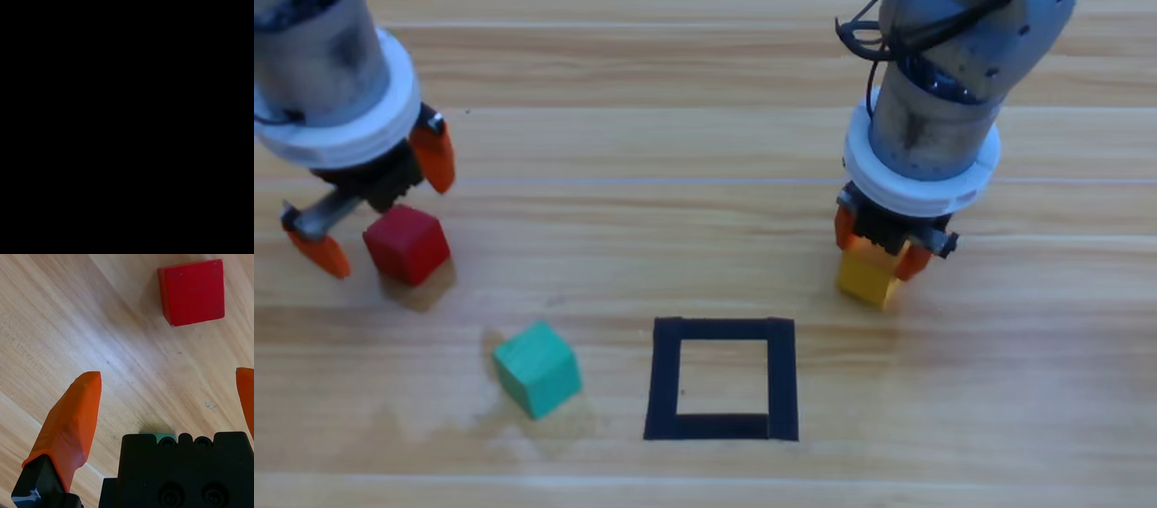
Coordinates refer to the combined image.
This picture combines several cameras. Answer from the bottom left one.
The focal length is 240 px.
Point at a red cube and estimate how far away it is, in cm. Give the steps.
Position in the image: (192, 291)
Edges: (189, 263), (197, 322)
Size in the image = √((197 - 189)² + (322 - 263)²) = 60 px
True size ≈ 4.0 cm
Depth = focal length · true size / size in the image = 240 · 4.0 / 60 = 16.0 cm
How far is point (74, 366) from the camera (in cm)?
21.6
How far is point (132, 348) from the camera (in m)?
0.216
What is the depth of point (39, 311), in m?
0.194
